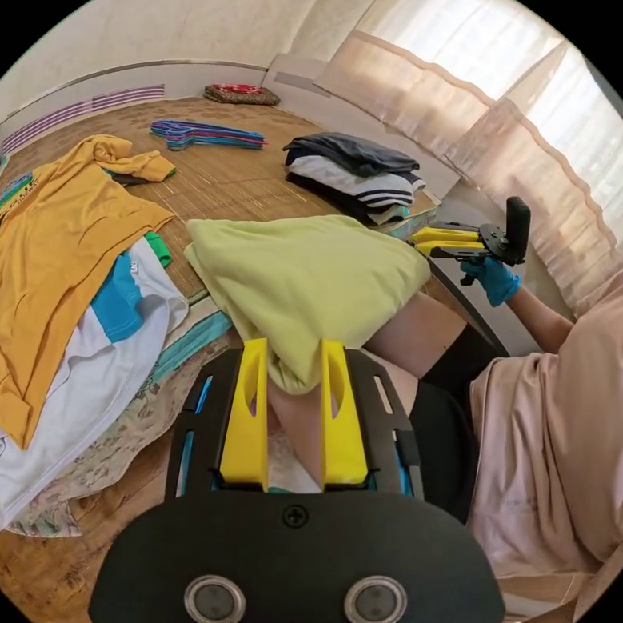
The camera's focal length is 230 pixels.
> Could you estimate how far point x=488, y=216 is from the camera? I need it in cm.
127.6 cm.
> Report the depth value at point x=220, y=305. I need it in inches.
10.8 in.
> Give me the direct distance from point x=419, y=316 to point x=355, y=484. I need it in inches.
14.4 in.
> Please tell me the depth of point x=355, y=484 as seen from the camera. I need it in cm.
5.5 cm.
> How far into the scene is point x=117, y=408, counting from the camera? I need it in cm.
18.3 cm.
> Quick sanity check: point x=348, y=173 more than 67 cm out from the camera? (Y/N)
N.
